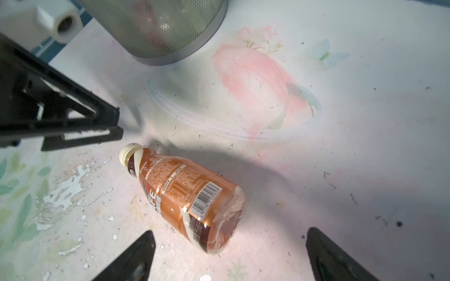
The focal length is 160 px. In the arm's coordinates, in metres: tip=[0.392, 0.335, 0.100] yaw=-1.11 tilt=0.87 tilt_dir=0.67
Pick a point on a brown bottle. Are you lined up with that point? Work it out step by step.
Brown bottle: at (199, 201)
Spot straight below the gripper: (245, 227)
Error right in the picture ~ -0.024 m
Error up in the picture ~ 0.021 m
Picture right, in the arm's axes = (cos(yaw), sin(yaw)) = (cos(-1.11), sin(-1.11)) = (0.445, -0.896)
Picture up, in the arm's axes = (-sin(yaw), cos(yaw)) = (0.896, 0.445)
Move = error right * picture right + error up * picture up = -0.024 * (0.445, -0.896) + 0.021 * (0.896, 0.445) = (0.008, 0.031) m
Goal = tip + move = (0.392, 0.335) + (0.008, 0.031) = (0.400, 0.366) m
Distance to move = sqrt(0.008**2 + 0.031**2) = 0.032 m
Lined up (within 0.02 m)? 0.032 >= 0.02, so no
